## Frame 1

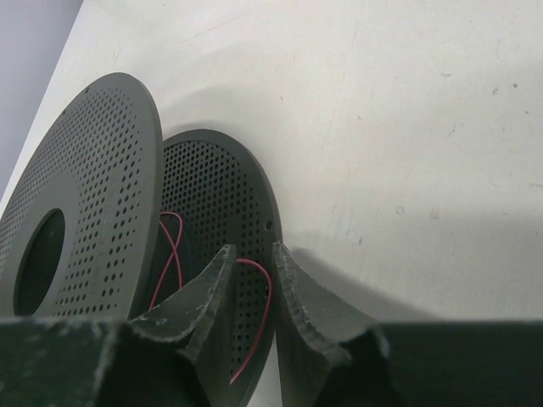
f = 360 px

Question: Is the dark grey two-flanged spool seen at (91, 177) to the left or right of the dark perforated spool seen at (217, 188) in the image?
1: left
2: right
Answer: 1

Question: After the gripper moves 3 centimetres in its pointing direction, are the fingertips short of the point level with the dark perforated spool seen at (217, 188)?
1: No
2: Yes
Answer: 2

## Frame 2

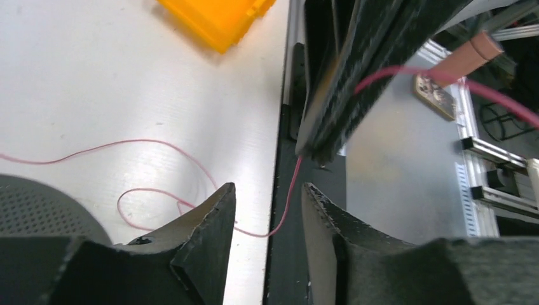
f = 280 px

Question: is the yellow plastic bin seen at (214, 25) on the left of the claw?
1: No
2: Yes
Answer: 2

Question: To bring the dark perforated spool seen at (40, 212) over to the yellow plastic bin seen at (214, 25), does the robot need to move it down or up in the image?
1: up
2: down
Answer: 1

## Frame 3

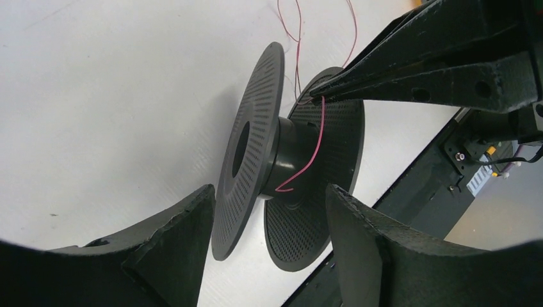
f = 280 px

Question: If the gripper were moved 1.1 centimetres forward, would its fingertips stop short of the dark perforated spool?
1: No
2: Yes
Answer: 2

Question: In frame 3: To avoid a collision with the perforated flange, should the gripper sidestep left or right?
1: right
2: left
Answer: 1

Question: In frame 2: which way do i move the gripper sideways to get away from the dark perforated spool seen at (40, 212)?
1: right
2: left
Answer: 1

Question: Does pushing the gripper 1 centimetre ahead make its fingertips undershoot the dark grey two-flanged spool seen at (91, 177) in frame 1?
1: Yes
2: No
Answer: 1

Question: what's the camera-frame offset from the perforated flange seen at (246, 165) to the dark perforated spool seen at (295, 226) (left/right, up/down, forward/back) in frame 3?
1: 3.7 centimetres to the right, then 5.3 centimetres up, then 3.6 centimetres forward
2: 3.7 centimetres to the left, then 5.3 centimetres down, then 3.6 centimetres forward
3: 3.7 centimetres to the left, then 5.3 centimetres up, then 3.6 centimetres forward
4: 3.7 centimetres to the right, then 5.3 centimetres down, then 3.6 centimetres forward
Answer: 4

